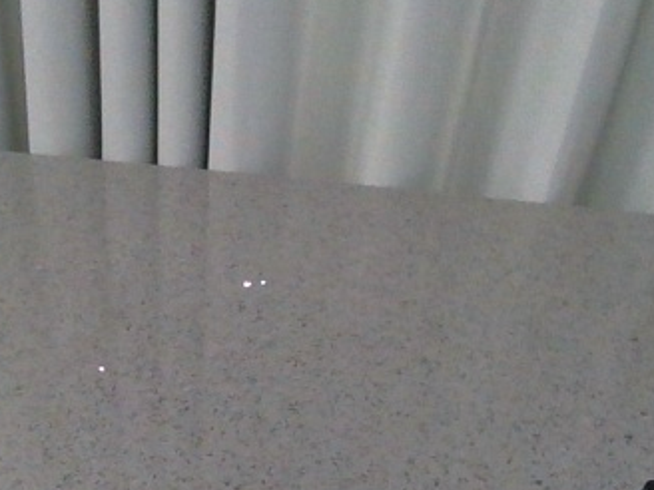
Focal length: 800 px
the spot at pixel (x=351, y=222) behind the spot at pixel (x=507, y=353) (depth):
15 cm.
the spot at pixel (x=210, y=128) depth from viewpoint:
73 cm.
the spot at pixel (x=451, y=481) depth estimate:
41 cm.
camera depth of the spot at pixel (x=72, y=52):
68 cm.
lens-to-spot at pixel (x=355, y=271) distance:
60 cm.
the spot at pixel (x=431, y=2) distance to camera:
68 cm.
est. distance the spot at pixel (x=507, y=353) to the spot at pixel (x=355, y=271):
13 cm.
